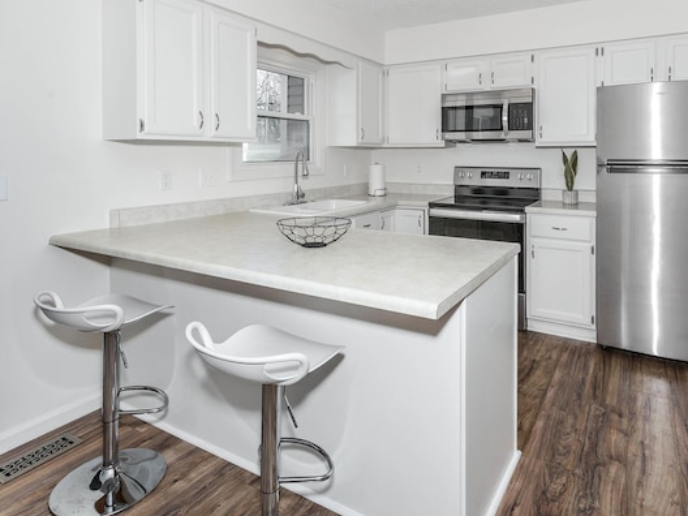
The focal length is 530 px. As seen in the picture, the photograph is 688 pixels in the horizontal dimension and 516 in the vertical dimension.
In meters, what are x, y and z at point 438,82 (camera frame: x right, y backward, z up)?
(0.79, -4.43, 1.45)

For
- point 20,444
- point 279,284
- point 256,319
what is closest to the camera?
point 279,284

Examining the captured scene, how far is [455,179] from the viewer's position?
468cm

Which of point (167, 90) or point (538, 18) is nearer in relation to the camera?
point (167, 90)

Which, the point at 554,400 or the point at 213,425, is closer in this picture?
the point at 213,425

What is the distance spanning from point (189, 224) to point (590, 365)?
99.5 inches

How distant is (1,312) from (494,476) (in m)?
2.17

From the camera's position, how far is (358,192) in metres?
4.83

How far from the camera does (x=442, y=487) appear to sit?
1.65 meters

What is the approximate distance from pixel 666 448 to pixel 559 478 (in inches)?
23.1

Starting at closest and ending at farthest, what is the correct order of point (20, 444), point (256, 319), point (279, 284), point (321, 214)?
point (279, 284)
point (256, 319)
point (20, 444)
point (321, 214)

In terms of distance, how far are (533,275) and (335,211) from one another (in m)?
1.53

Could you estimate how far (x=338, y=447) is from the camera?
1.91 m

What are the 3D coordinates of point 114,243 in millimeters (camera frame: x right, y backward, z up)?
(-983, -2331, 64)

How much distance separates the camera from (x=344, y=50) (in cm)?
406

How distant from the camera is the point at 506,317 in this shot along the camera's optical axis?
2014 mm

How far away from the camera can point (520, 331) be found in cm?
393

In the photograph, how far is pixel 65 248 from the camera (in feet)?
8.43

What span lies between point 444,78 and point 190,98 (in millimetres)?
2371

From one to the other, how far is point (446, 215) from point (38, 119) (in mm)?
2738

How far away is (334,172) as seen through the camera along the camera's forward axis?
4551 millimetres

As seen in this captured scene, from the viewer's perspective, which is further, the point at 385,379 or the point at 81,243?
the point at 81,243

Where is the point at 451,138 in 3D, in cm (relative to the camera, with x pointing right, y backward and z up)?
(88, -435, 97)
